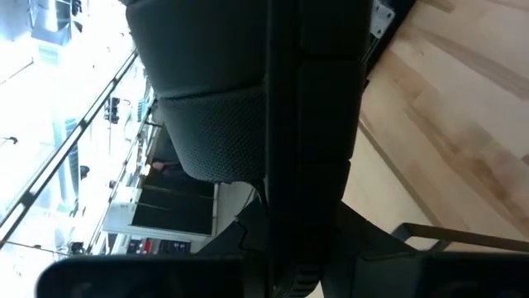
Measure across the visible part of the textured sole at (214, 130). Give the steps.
Real span ≈ 2.4 cm
Endpoints: (210, 95), (221, 182)
Span in the image = √((221 - 210)² + (182 - 95)²) = 88 px
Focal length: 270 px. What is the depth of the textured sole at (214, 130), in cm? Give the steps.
Depth = focal length × real span / span in the image = 270 × 2.4 / 88 = 7.4 cm
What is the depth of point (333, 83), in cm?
6.0
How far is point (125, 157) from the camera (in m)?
4.934
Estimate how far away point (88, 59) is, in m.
3.616
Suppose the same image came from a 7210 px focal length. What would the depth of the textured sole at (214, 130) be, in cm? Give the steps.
Depth = focal length × real span / span in the image = 7210 × 2.4 / 88 = 196.6 cm
